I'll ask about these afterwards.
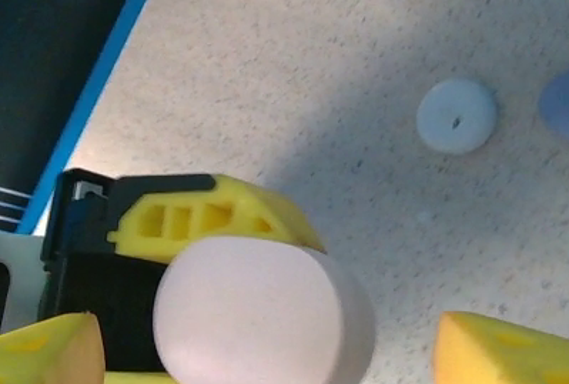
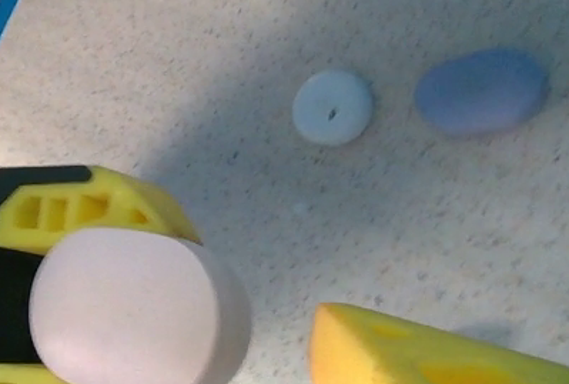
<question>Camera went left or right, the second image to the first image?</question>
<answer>Left.</answer>
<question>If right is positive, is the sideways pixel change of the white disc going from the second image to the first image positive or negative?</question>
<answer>Positive.</answer>
